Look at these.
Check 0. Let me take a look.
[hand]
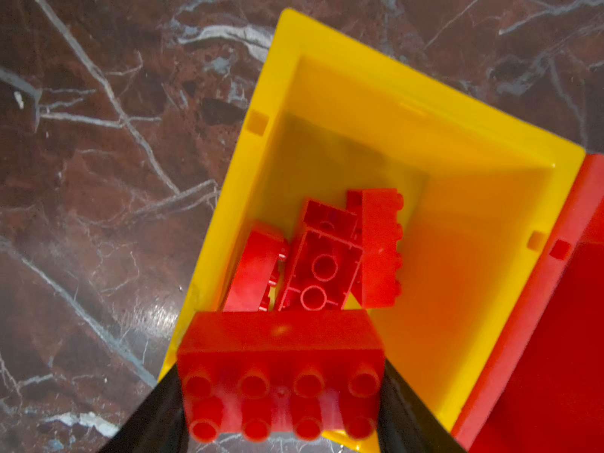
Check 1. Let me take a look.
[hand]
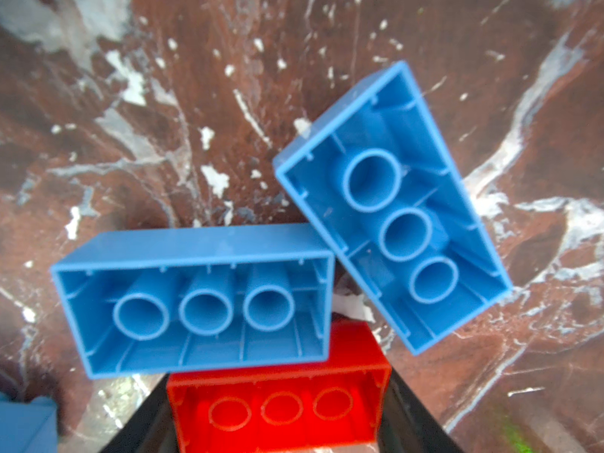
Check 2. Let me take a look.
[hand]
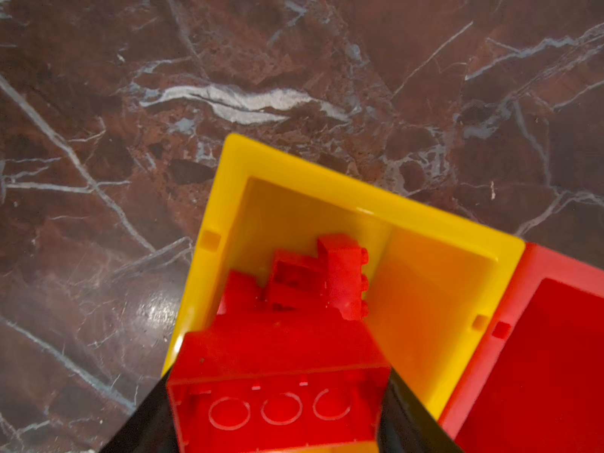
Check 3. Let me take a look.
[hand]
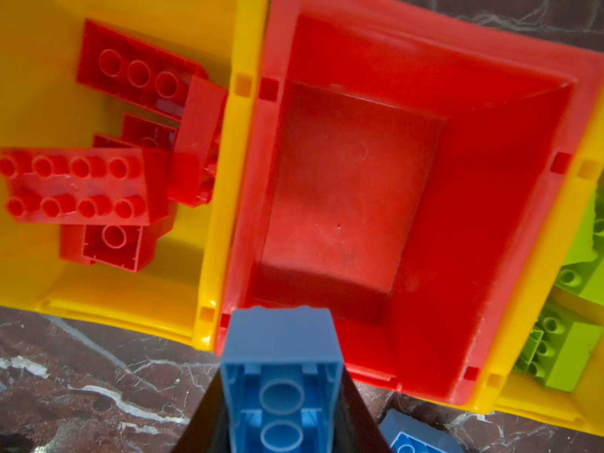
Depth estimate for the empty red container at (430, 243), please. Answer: Around 0.160 m.
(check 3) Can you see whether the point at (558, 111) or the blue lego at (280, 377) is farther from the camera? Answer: The point at (558, 111).
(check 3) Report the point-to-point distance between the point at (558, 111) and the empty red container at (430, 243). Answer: Around 0.079 m.
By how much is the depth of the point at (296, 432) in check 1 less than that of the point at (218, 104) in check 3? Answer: 0.051 m.
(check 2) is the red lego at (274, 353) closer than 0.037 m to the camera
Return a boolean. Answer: False
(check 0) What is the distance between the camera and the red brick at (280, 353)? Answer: Around 0.072 m.
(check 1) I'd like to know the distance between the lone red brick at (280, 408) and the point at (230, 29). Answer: Around 0.102 m.
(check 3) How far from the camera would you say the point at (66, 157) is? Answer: Around 0.100 m.
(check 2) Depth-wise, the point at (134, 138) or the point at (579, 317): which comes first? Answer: The point at (134, 138).
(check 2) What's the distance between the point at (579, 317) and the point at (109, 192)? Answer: Around 0.303 m.
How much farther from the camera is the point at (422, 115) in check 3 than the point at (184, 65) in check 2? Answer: 0.028 m.
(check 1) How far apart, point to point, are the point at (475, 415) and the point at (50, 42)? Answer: Around 0.206 m.
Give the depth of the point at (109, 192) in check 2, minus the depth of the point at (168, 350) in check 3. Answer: -0.052 m.
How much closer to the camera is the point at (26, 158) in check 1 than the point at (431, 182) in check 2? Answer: 0.114 m.
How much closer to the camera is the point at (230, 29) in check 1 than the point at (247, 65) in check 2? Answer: 0.083 m.
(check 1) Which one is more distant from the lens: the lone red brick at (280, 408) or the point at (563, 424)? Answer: The point at (563, 424).
